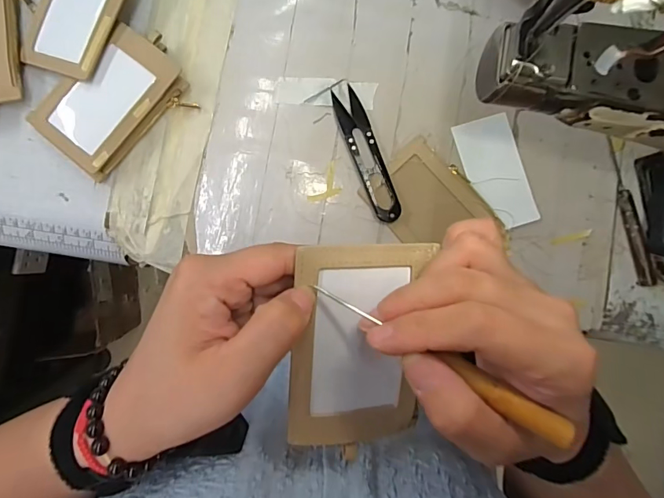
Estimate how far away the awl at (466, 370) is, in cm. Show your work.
Edges: (314, 285), (573, 442)
Physical size ≈ 13.3 cm
Size in the image = √((573 − 314)² + (442 − 285)²) = 303 px
Focal length ≈ 430 px
Distance from the camera = focal length × physical size ÷ size in the image = 430 × 13.3 ÷ 303 = 18.9 cm
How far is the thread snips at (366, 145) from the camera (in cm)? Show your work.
Edges: (333, 89), (387, 223)
Physical size ≈ 12.4 cm
Size in the image = √((387 − 333)² + (223 − 89)²) = 144 px
Distance from the camera = focal length × physical size ÷ size in the image = 430 × 12.4 ÷ 144 = 37.0 cm
